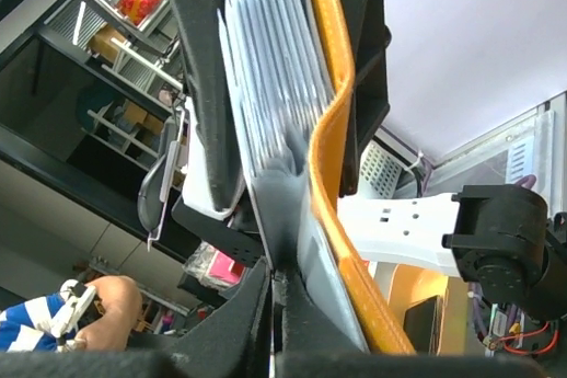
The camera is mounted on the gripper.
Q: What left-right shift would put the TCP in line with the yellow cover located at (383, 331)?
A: 2.3 centimeters right, approximately.
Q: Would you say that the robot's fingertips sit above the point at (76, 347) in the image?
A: Yes.
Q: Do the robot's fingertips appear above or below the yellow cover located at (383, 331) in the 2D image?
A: The robot's fingertips appear above the yellow cover located at (383, 331) in the 2D image.
